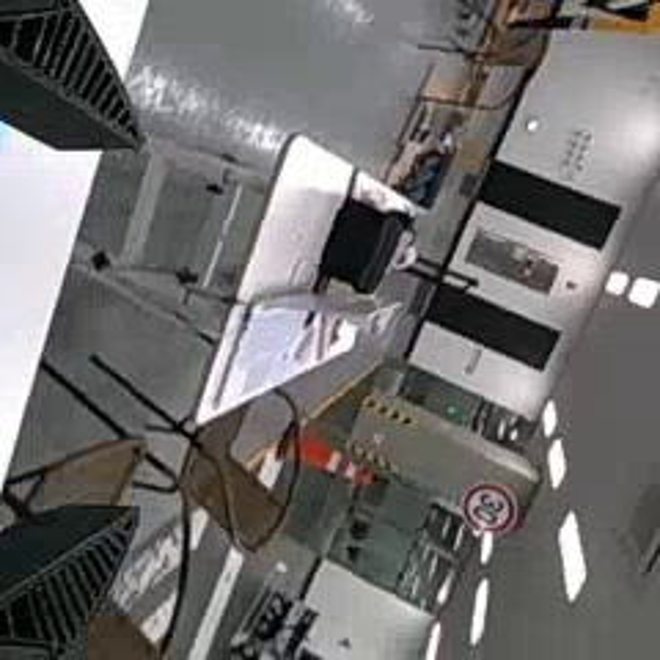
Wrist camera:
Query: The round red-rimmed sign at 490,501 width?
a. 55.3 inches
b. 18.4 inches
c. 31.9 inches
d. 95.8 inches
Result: b
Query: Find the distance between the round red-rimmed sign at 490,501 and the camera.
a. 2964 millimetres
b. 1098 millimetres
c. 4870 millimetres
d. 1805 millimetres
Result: c
